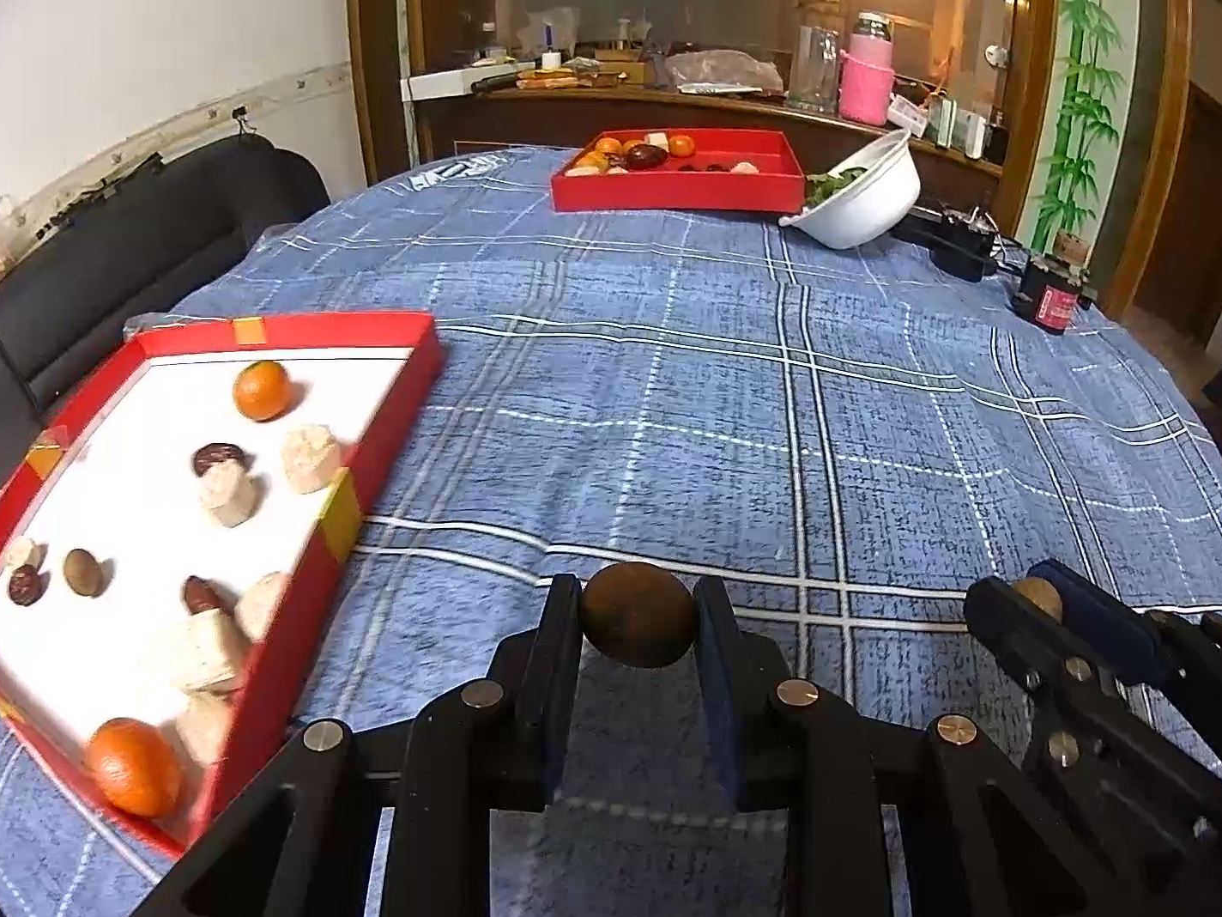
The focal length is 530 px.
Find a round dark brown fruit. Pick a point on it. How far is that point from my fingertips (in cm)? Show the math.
Where the fingertips would meet: pixel (625, 596), depth ~ 13.1 cm
Round dark brown fruit: pixel (638, 616), depth ~ 10.6 cm
Forward = object depth - fingertip depth = 10.6 - 13.1 = -2.5 cm
Right of the fingertips ~ 0.3 cm
Down from the fingertips ~ -0.2 cm
Straight-line distance = sqrt(forward**2 + right**2 + down**2) = sqrt((-2.5)**2 + 0.3**2 + (-0.2)**2) = 2.5 cm
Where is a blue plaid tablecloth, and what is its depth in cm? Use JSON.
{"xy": [795, 408], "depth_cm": 24.9}
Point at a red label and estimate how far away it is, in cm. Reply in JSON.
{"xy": [1050, 296], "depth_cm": 32.5}
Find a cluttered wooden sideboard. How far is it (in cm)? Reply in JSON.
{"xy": [710, 107], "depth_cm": 69.6}
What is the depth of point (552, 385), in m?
0.253
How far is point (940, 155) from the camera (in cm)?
59.2
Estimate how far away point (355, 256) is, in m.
0.391
